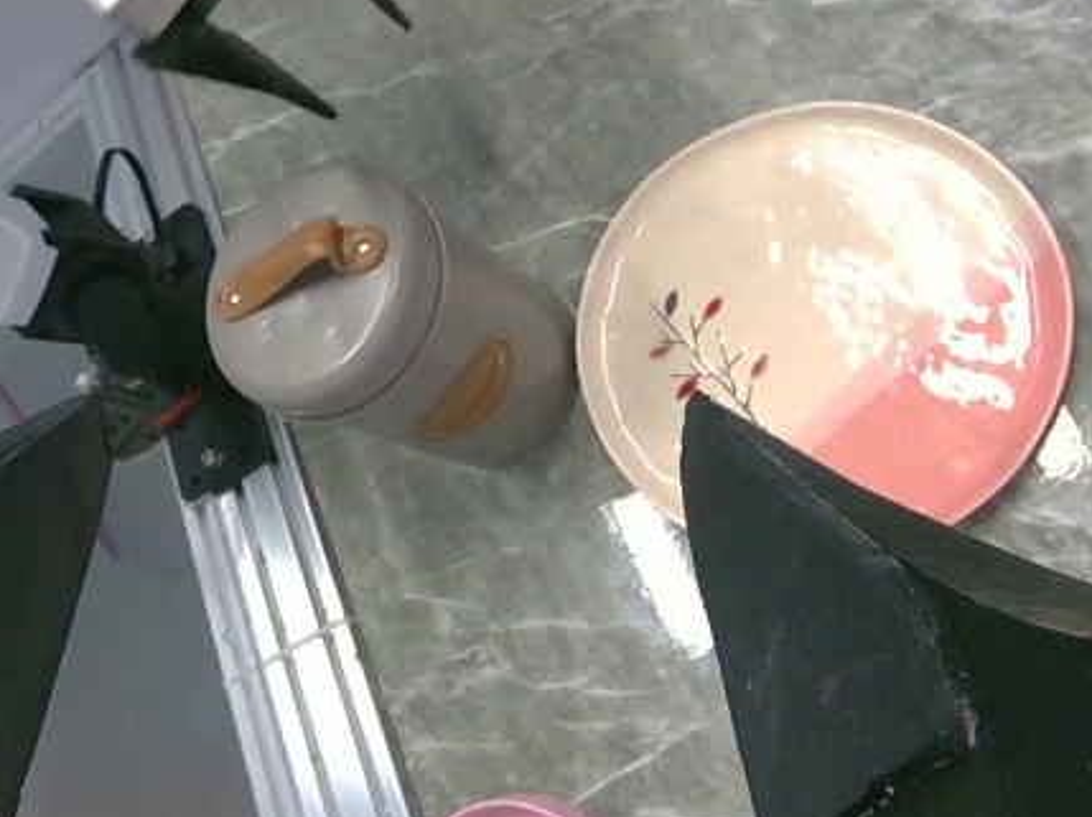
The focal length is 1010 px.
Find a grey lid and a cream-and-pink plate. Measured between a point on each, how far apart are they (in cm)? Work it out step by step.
Grey lid: pixel (322, 352), depth: about 38.9 cm
Cream-and-pink plate: pixel (838, 271), depth: about 44.6 cm
Offset across the image: about 22.7 cm
Depth offset = 44.6 - 38.9 = 5.7 cm
Total distance = sqrt(offset across the image^2 + depth offset^2) = sqrt(22.7^2 + 5.7^2) = 23.4 cm
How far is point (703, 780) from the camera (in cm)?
42.2
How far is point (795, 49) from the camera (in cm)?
49.6
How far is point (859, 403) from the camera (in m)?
0.426
